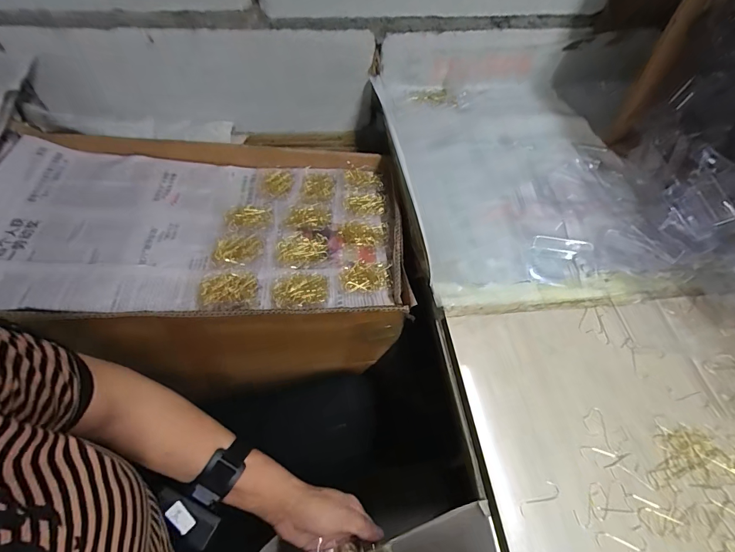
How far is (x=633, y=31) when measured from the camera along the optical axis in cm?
64.7

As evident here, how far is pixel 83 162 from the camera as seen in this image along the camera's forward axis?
568 millimetres

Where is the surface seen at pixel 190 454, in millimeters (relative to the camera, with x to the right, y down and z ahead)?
(-178, 180, 368)

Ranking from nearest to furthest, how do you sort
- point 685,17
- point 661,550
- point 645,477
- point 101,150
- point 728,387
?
point 661,550
point 645,477
point 728,387
point 685,17
point 101,150

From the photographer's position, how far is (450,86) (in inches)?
28.19

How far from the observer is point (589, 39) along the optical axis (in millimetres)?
662

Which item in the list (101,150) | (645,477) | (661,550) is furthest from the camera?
(101,150)

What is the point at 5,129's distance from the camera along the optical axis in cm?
56.1

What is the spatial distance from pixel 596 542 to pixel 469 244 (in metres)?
0.329

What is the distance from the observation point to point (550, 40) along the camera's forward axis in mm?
662

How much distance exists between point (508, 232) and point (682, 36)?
0.380 m

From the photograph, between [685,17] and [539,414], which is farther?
[685,17]

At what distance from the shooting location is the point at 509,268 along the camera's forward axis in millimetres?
474

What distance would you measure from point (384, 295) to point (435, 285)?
67 millimetres

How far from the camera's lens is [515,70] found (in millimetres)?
715

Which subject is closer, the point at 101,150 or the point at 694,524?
the point at 694,524

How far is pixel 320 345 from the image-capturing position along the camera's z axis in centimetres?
50.2

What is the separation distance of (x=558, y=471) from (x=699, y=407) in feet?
0.589

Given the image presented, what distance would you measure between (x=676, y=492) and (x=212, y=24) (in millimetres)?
831

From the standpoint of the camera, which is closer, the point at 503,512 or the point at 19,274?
the point at 503,512

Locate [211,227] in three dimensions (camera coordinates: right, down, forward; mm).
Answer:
(-225, -70, 526)

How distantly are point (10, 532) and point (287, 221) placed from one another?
1.342 feet

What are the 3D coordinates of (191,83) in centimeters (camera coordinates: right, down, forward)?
(-29.3, -32.1, 61.0)
